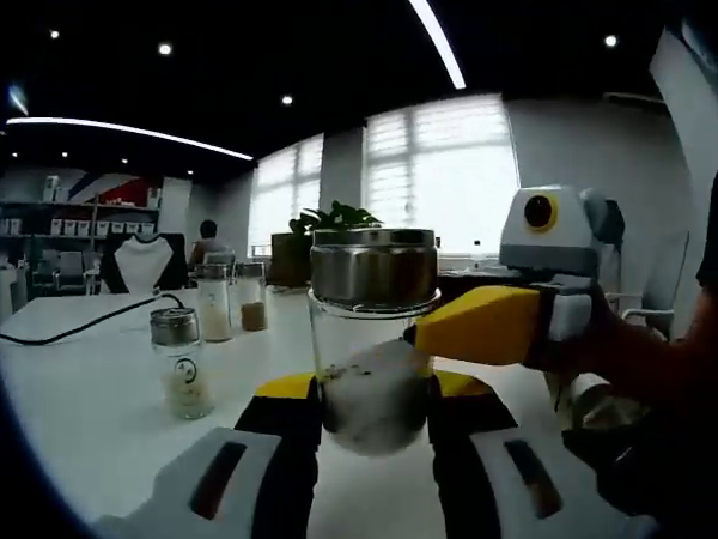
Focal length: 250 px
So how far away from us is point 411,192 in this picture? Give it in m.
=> 2.534
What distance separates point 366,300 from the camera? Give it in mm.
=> 73
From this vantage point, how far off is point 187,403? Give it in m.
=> 0.146
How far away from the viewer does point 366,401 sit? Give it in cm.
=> 7.9
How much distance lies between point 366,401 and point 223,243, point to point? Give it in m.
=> 3.000
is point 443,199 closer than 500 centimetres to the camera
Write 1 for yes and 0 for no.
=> 1
